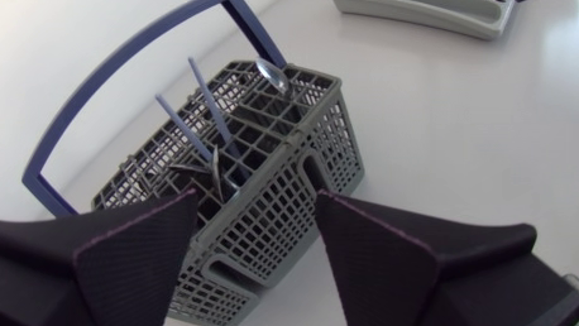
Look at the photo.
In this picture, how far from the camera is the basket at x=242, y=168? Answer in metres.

0.189 metres

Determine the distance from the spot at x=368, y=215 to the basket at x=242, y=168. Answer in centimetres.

12.9 centimetres

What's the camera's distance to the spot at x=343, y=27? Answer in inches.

19.0 inches

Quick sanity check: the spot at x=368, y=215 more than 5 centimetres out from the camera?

yes

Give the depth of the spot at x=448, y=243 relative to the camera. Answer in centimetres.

5.0 centimetres

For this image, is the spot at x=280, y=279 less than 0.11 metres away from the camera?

no

